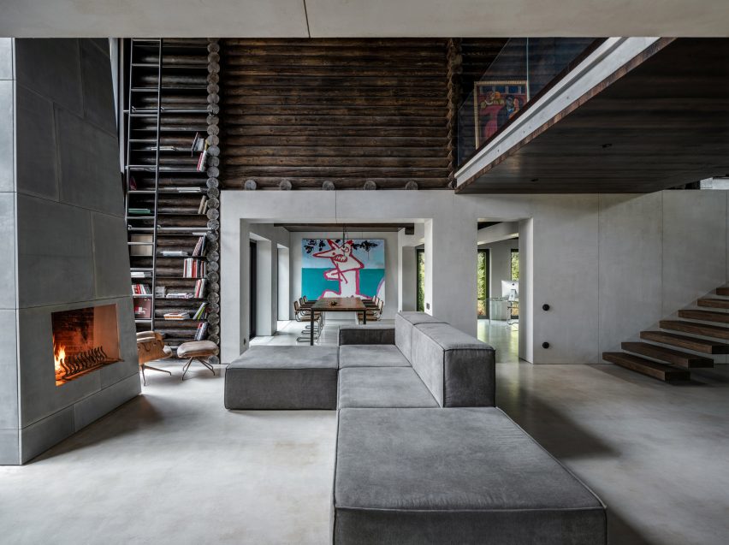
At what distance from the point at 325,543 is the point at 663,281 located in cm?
645

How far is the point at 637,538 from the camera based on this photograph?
2.12 meters

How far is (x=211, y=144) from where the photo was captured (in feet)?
20.2

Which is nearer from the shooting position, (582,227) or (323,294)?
(582,227)

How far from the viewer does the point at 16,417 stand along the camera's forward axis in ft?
9.55

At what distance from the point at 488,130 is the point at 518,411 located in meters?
3.30

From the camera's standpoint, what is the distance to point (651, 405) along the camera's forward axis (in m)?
4.33

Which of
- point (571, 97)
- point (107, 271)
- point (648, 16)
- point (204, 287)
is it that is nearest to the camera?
point (648, 16)

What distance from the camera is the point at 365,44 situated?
20.9 ft

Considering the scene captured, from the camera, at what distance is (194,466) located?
2875 mm

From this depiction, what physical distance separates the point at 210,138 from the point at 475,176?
3.86 meters

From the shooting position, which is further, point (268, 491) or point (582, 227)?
point (582, 227)

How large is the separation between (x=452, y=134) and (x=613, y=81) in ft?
12.2

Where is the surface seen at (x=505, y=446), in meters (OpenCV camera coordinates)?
(0.75, 0.92, 2.21)

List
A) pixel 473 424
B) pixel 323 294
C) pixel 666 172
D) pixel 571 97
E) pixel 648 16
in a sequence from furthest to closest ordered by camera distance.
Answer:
pixel 323 294 → pixel 666 172 → pixel 571 97 → pixel 473 424 → pixel 648 16

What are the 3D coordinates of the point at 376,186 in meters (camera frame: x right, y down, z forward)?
(0.19, -1.34, 6.41)

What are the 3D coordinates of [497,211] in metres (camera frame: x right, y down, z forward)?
(2.03, -0.93, 6.32)

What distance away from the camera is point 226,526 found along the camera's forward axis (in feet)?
7.15

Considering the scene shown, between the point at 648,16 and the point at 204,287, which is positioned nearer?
the point at 648,16

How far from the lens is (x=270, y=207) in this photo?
6.28 metres

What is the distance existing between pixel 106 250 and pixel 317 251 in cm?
754

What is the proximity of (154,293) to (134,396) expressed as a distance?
2.05 m

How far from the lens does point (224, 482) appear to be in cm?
266
